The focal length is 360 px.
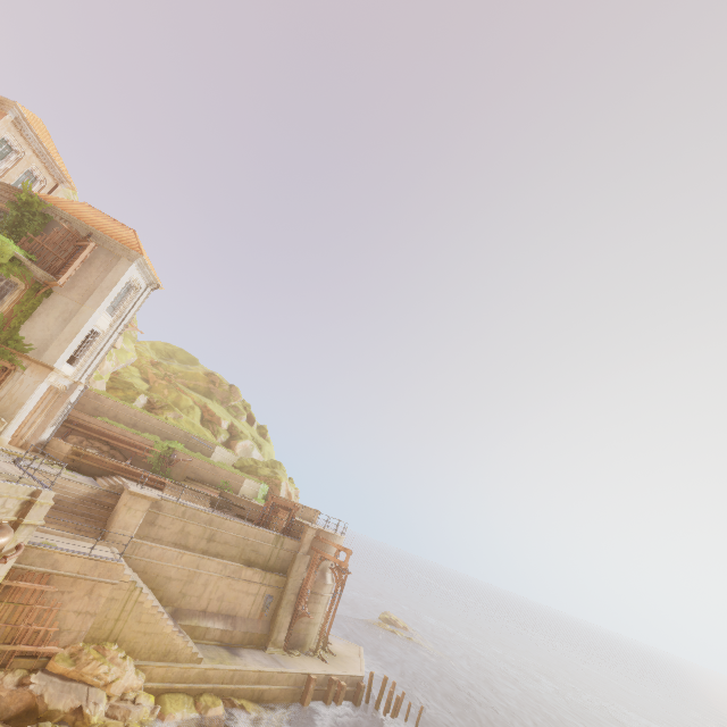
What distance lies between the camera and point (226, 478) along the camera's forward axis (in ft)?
90.5

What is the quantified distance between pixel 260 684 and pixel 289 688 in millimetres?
1881

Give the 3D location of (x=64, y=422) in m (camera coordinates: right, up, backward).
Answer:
(-19.20, -3.75, -23.31)

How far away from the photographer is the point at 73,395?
22500 millimetres

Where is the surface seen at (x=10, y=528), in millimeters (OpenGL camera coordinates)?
(-11735, -5499, -12094)

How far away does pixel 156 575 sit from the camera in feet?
60.1

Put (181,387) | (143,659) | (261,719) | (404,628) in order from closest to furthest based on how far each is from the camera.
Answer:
(143,659)
(261,719)
(181,387)
(404,628)

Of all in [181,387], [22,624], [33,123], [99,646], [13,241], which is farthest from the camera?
[181,387]

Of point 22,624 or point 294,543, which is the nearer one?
point 22,624

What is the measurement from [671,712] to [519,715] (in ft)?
217

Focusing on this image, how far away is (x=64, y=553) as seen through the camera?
14.0m

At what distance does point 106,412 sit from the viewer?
2553 centimetres

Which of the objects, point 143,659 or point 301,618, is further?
point 301,618

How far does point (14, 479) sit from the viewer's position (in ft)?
43.1

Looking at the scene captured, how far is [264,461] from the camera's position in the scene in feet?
122

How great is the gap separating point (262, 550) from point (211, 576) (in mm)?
3203

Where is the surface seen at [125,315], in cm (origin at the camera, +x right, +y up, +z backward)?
(-1619, 329, -2473)

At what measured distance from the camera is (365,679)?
97.2 ft

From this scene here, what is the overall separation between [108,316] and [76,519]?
1274 centimetres

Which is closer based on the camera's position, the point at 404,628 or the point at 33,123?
the point at 33,123

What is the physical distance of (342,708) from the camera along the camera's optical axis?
22.0 metres

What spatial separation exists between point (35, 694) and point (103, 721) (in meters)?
2.64

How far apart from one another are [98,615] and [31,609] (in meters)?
2.29
